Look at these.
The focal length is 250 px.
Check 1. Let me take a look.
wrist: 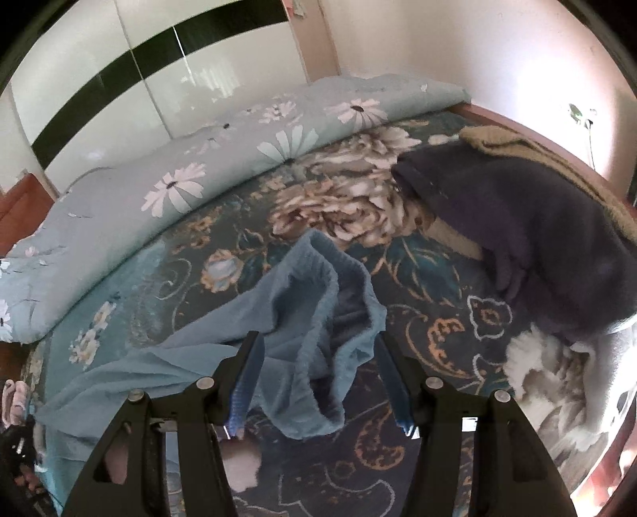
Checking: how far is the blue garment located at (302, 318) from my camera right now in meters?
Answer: The depth is 0.217 m.
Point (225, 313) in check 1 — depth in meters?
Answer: Point (225, 313) in check 1 sits about 0.246 m away.
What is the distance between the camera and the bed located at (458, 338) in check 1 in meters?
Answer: It's roughly 0.186 m from the lens.
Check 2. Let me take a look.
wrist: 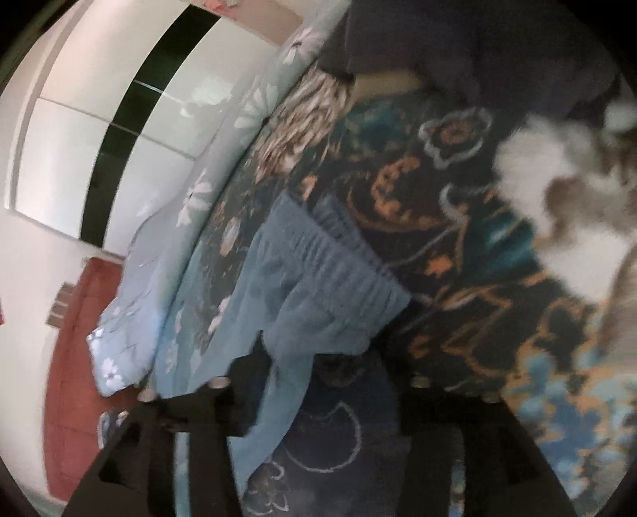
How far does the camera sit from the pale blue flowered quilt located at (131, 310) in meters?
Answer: 0.911 m.
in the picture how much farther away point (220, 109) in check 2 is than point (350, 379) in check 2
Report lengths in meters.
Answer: 1.194 m behind.
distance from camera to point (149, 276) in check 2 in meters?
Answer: It's about 1.003 m away.
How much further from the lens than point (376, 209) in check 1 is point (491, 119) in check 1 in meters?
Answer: Estimated 0.118 m.
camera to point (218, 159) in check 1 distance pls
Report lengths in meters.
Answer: 0.472 m from the camera.
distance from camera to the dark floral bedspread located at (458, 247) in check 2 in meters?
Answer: Depth: 0.100 m.
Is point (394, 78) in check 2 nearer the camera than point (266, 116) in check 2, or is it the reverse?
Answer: Point (394, 78) in check 2, I think.
